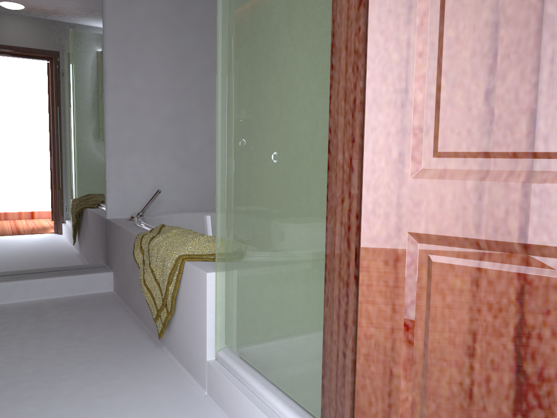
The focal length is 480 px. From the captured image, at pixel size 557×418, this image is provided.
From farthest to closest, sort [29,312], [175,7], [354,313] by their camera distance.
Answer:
1. [175,7]
2. [29,312]
3. [354,313]

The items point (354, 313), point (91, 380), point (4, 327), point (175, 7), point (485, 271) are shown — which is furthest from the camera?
point (175, 7)

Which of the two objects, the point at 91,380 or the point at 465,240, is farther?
the point at 91,380

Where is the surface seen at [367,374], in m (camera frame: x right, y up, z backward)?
(0.16, -0.30, -0.87)

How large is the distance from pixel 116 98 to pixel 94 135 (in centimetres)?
29

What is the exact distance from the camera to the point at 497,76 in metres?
0.72

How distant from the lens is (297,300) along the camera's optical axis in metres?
1.32

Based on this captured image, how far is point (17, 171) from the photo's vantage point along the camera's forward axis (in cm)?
293

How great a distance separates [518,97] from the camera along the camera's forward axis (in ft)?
2.31

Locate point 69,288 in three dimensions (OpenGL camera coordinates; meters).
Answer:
(-1.30, -0.49, -2.99)

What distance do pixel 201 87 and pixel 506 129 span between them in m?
3.02

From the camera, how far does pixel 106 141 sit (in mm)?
3195

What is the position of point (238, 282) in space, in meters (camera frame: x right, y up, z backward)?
(-0.14, -0.25, -1.64)

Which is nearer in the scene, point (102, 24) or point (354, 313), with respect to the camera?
point (354, 313)

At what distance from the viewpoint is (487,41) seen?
721 mm

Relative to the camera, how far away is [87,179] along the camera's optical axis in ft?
10.3

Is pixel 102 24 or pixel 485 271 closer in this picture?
pixel 485 271

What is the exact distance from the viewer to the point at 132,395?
5.72 ft

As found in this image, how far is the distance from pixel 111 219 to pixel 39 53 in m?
1.11

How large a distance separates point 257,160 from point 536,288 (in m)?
0.94

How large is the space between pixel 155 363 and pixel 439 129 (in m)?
1.66

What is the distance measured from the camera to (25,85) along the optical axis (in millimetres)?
2910

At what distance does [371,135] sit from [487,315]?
345mm
